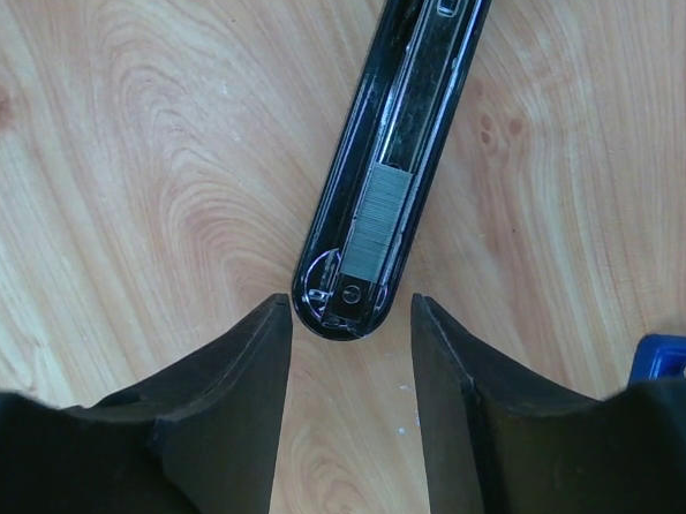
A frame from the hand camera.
The spot at pixel (x=151, y=405) sits 70 millimetres from the camera.
The spot at pixel (x=481, y=107) sits 172 millimetres from the camera.
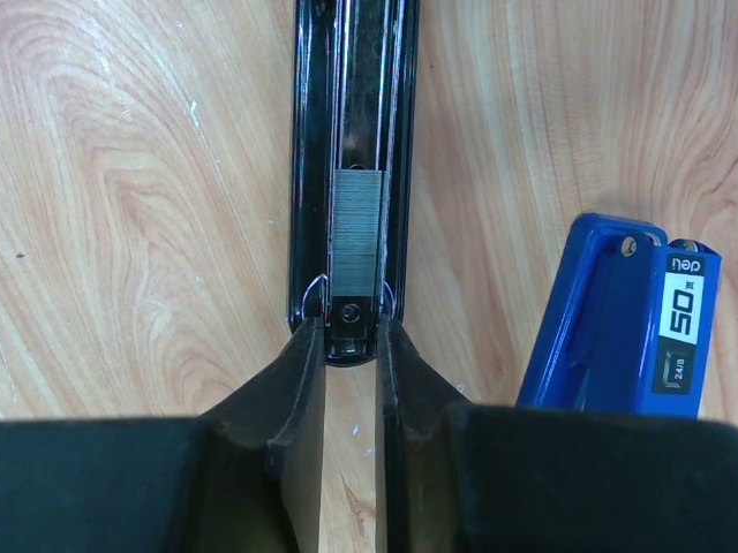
The spot at pixel (x=234, y=318) sits 155 millimetres from the camera.
The spot at pixel (x=273, y=195) sits 147 millimetres from the camera.
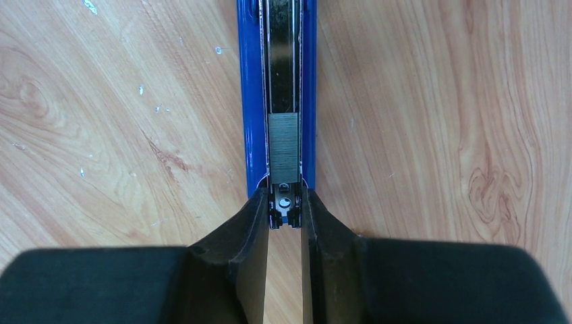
The spot at pixel (x=472, y=190) sits 179 millimetres from the camera.
The spot at pixel (x=126, y=57) sits 126 millimetres from the camera.
